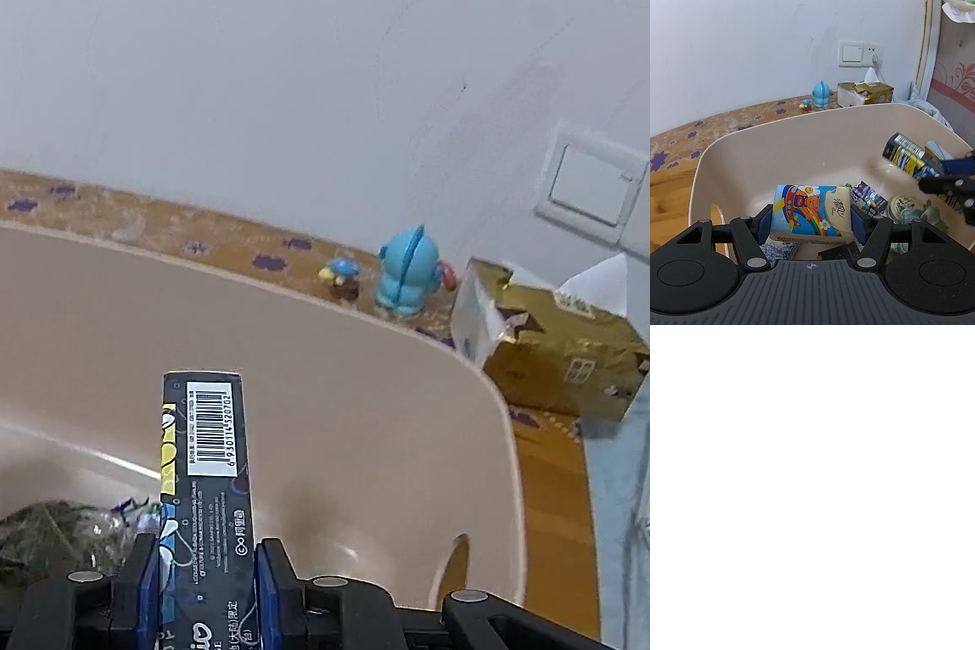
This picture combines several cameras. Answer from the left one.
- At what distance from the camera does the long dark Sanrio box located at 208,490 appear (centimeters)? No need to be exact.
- Maybe 14 centimeters.
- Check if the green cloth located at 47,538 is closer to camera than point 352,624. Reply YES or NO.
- NO.
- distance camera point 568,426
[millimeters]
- 439 millimeters or so.
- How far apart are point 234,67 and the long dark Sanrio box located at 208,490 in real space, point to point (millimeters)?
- I get 501 millimeters.
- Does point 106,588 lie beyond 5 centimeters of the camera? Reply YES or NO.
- YES.
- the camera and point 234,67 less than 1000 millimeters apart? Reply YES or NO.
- YES.
